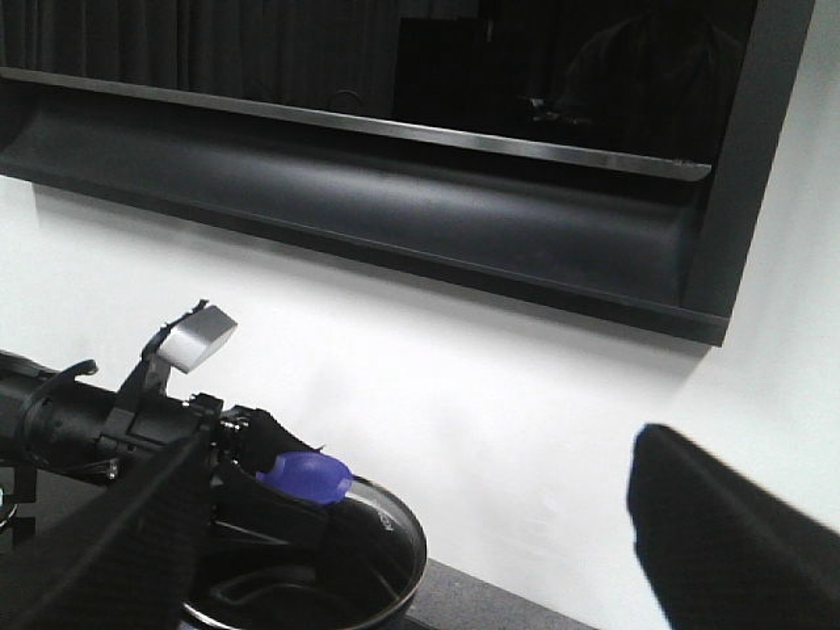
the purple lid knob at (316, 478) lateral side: Left.
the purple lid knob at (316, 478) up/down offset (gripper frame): 20cm down.
